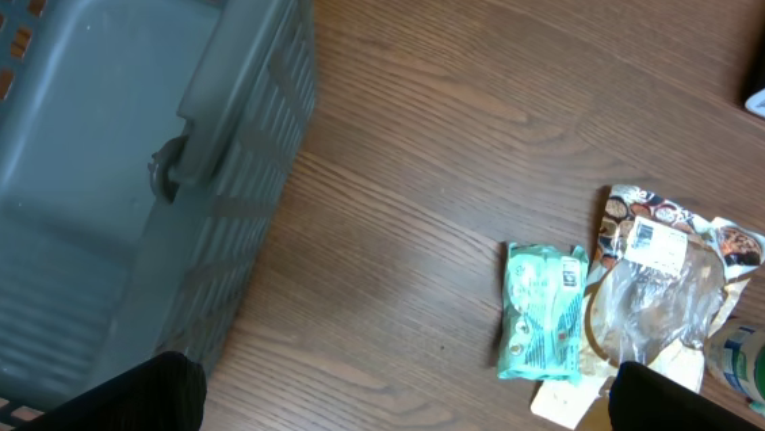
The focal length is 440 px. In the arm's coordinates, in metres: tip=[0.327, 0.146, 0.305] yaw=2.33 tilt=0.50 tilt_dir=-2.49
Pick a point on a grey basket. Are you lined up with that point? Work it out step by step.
Grey basket: pixel (90, 155)
Spot straight below the gripper: (381, 273)
Error right in the image ~ -0.253 m
Error up in the image ~ 0.101 m
Image right, in the arm's axes = (cos(yaw), sin(yaw)) = (cos(2.33), sin(2.33)) = (-0.688, 0.725)
Image up, in the arm's axes = (-sin(yaw), cos(yaw)) = (-0.725, -0.688)
Move = error right * image right + error up * image up = -0.253 * (-0.688, 0.725) + 0.101 * (-0.725, -0.688) = (0.101, -0.253) m
Goal = tip + move = (0.327, 0.146) + (0.101, -0.253) = (0.428, -0.107) m
Length of the move = sqrt(0.101**2 + (-0.253)**2) = 0.272 m
Lined up (within 0.02 m)? 0.272 >= 0.02, so no
